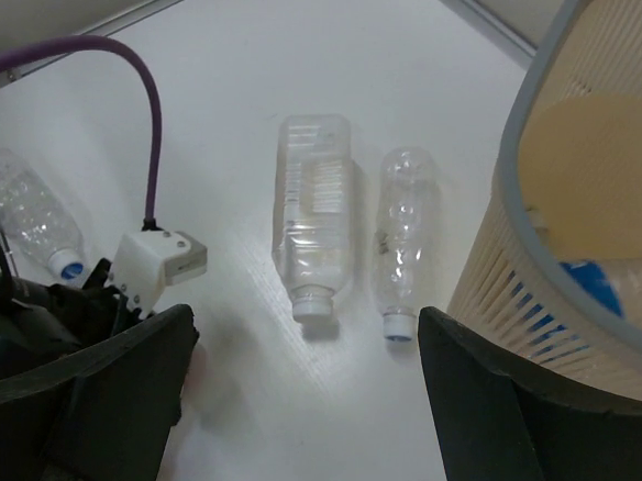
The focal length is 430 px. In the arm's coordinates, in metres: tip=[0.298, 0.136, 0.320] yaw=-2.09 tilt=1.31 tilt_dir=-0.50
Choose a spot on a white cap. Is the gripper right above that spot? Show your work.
White cap: pixel (65, 264)
Spot straight below the gripper: (335, 409)
Gap right in the picture ~ -0.293 m
Gap up in the picture ~ 0.147 m
Picture right, in the arm's axes = (cos(yaw), sin(yaw)) = (cos(-2.09), sin(-2.09)) = (-0.496, -0.868)
Picture up, in the arm's axes = (-sin(yaw), cos(yaw)) = (0.868, -0.496)
Move = gap right * picture right + gap up * picture up = -0.293 * (-0.496, -0.868) + 0.147 * (0.868, -0.496) = (0.273, 0.181) m
New position = tip + move = (0.298, 0.136) + (0.273, 0.181) = (0.571, 0.317) m
Distance to move = sqrt(0.273**2 + 0.181**2) = 0.328 m
Lined up (within 0.02 m)? 0.328 >= 0.02, so no
